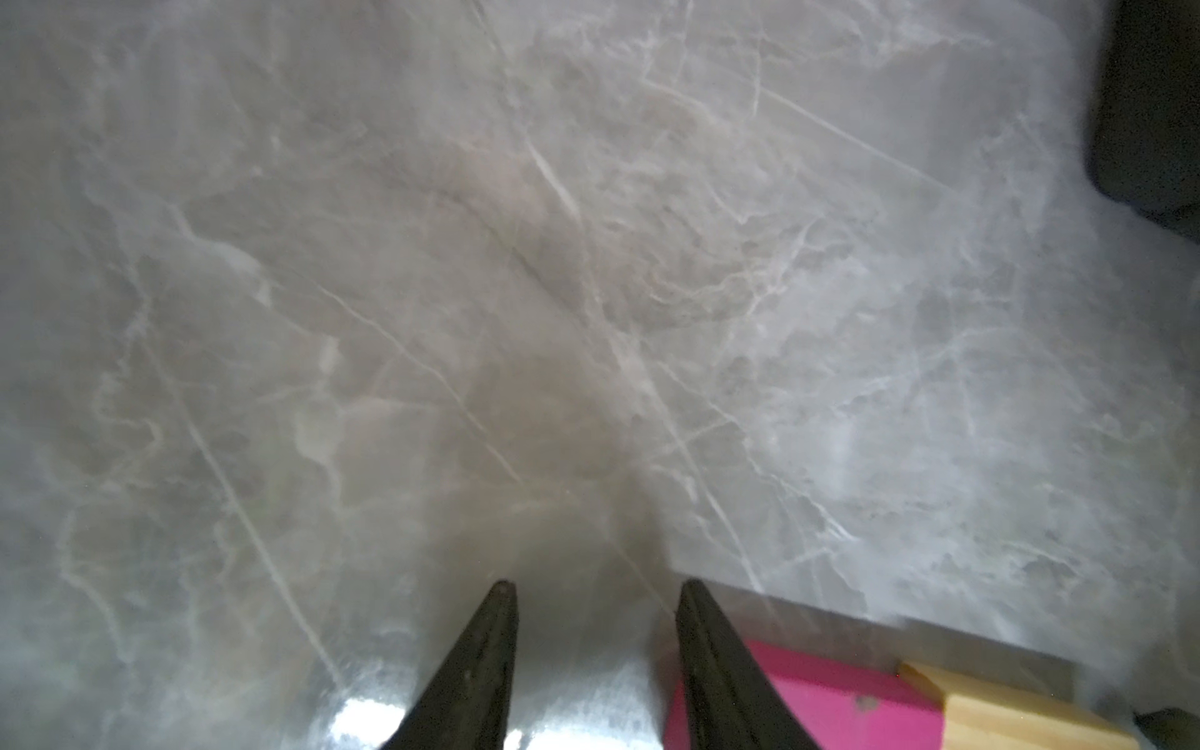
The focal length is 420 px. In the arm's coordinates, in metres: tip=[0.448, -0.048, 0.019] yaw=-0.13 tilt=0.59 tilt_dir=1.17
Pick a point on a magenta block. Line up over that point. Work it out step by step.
Magenta block: pixel (844, 702)
Spot straight below the gripper: (593, 597)
Gap right in the picture ≈ 0.055 m
Gap up in the picture ≈ -0.020 m
Picture right, in the arm's axes = (cos(yaw), sin(yaw)) = (cos(-0.13), sin(-0.13)) = (0.992, -0.130)
Picture up, in the arm's axes = (-sin(yaw), cos(yaw)) = (0.130, 0.992)
Move = gap right × picture right + gap up × picture up = 0.055 × (0.992, -0.130) + (-0.020) × (0.130, 0.992) = (0.052, -0.027) m
Goal = tip + move = (0.448, -0.048) + (0.052, -0.027) = (0.500, -0.075) m
Distance to move = √(0.052² + (-0.027)²) = 0.059 m
Lined up before the move (within 0.02 m)? 0.059 ≥ 0.02, so no
